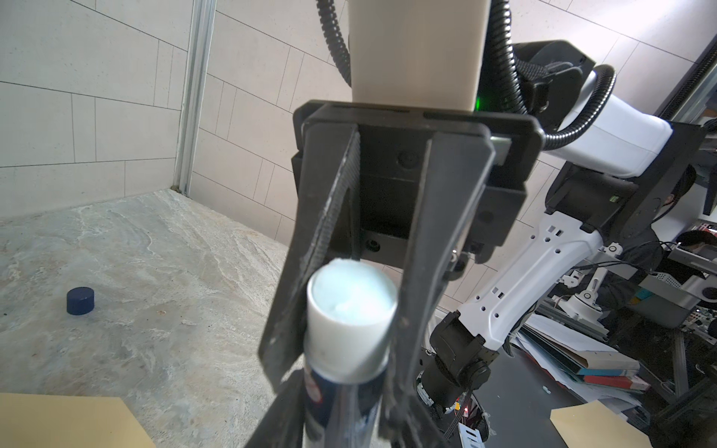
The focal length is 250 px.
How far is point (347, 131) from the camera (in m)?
0.093
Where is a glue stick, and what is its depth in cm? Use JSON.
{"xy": [349, 314], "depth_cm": 6.1}
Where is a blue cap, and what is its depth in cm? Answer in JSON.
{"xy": [80, 301], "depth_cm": 32.8}
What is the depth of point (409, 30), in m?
0.081
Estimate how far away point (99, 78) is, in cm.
47.8
